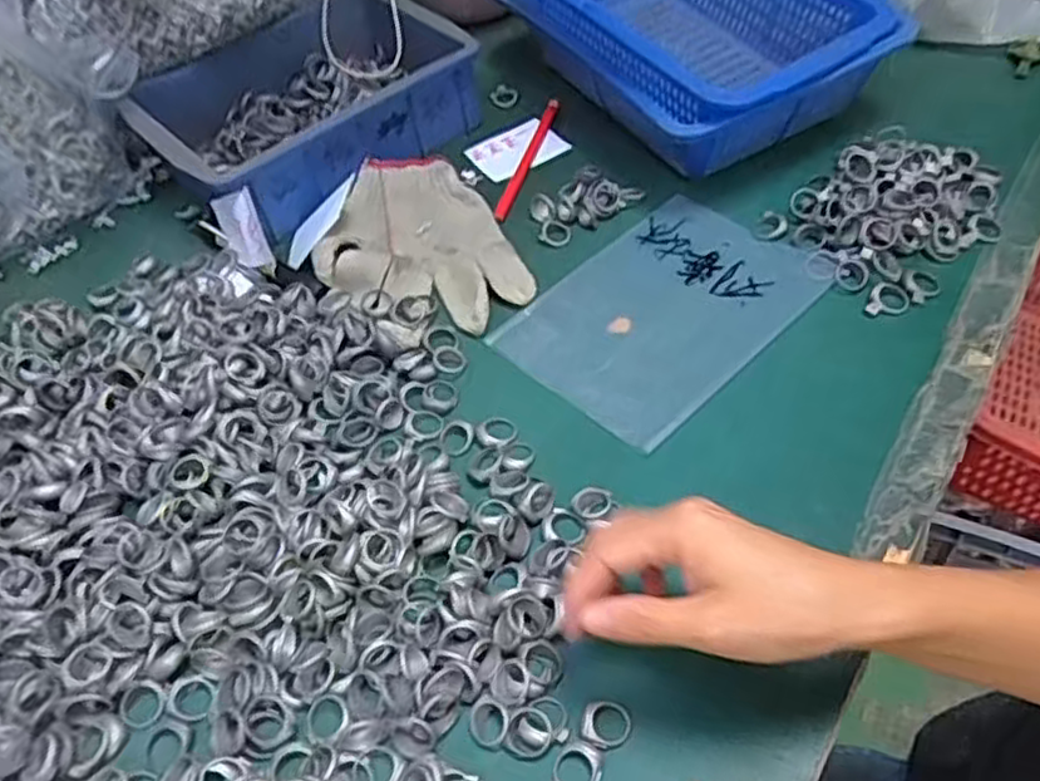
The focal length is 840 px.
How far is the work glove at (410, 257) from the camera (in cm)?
60.9
